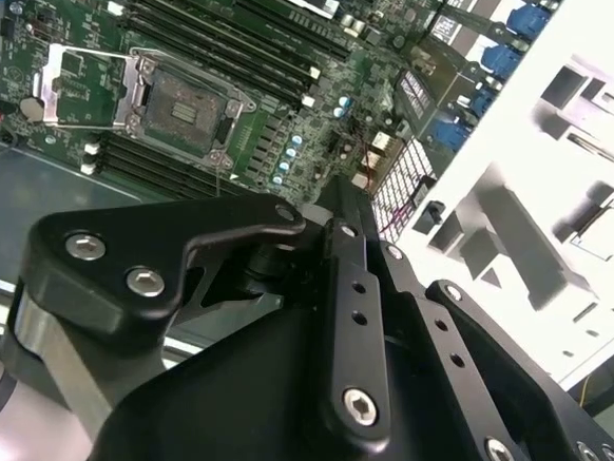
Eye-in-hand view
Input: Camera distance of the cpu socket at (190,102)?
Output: around 0.335 meters
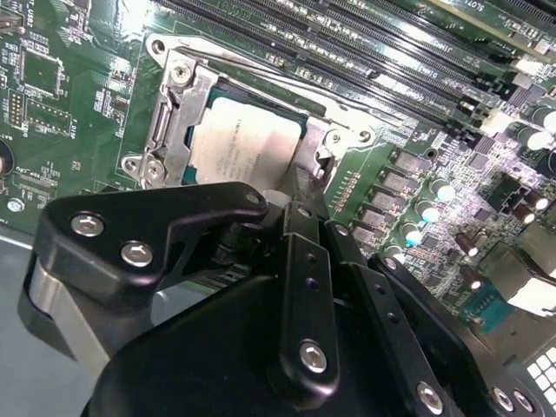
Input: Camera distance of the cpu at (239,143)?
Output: around 0.151 meters
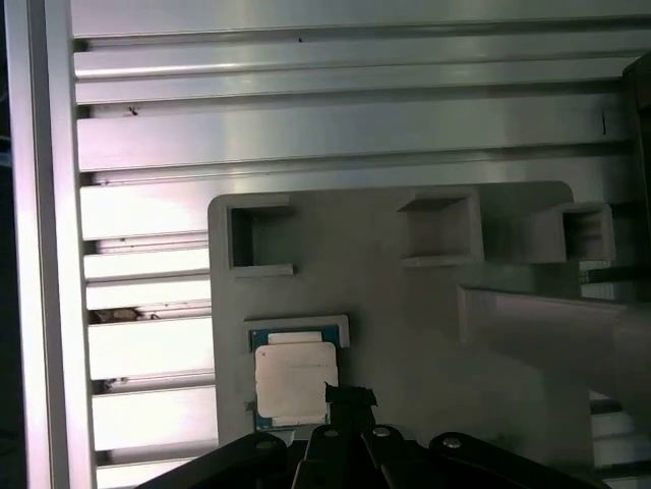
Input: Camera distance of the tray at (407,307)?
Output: around 0.232 meters
